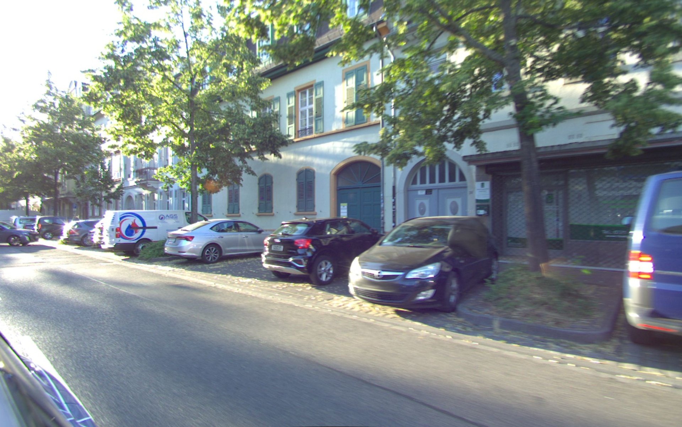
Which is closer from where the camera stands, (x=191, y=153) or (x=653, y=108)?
(x=653, y=108)

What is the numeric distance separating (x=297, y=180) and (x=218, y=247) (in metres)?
6.23

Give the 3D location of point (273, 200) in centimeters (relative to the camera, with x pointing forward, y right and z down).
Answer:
(1876, -331, -60)

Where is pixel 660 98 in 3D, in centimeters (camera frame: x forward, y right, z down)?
(517, 474, -161)

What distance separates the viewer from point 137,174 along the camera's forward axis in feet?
103

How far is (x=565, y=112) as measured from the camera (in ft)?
19.2

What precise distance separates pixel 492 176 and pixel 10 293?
12575mm

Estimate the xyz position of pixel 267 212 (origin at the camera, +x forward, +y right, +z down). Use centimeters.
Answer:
(1902, -366, 1)

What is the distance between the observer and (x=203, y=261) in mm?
11746

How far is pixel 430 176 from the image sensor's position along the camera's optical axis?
43.0 ft

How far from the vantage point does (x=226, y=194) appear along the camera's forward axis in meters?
21.8

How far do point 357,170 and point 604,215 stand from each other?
33.1 ft

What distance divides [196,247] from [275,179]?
7.80 meters

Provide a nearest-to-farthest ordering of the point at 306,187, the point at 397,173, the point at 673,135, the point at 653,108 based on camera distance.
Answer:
the point at 653,108 → the point at 673,135 → the point at 397,173 → the point at 306,187

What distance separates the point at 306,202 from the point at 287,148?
3.06m

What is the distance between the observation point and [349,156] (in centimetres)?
1531

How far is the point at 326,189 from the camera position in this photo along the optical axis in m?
16.2

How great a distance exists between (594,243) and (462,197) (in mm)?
3997

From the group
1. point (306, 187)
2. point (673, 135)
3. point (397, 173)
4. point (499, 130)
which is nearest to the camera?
point (673, 135)

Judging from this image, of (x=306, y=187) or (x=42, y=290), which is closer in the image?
(x=42, y=290)

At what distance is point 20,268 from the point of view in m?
11.5

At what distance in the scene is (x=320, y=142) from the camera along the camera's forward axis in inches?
648

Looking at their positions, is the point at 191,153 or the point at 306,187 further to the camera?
the point at 306,187
